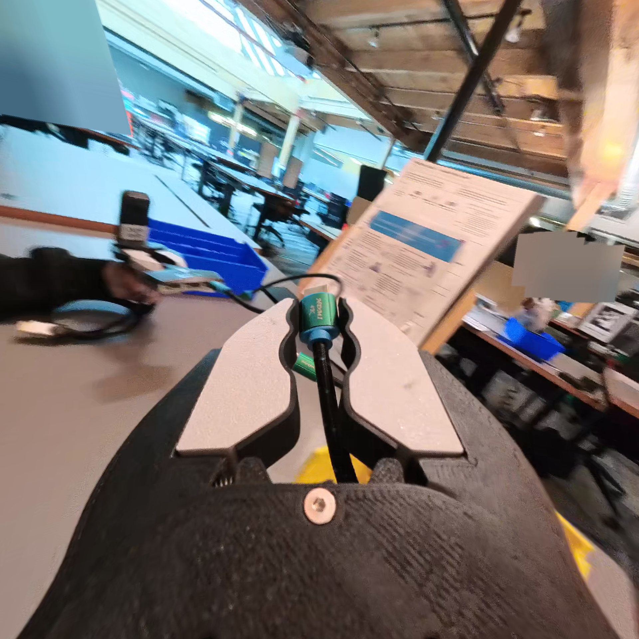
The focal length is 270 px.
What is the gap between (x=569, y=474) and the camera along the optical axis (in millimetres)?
1587

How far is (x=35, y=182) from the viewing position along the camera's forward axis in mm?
818

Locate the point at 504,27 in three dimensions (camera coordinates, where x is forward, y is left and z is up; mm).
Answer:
(708, -489, 772)

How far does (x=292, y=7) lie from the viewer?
4.351 m

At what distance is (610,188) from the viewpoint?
4376mm

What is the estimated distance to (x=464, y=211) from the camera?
557mm

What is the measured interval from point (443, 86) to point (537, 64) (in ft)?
6.068

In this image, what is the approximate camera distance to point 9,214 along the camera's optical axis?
2.074ft

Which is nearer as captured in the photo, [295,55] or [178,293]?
[178,293]

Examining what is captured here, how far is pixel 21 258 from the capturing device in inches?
15.76

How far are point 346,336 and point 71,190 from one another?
120.0 centimetres

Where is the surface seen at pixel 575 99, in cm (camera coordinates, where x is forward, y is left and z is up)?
(284.7, -271.6, 233.4)

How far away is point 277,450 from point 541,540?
0.057m

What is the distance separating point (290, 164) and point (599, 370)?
12.261 ft

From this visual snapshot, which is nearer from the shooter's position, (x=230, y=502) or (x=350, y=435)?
(x=230, y=502)

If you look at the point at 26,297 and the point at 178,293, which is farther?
the point at 178,293

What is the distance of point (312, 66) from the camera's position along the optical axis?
14.736 ft
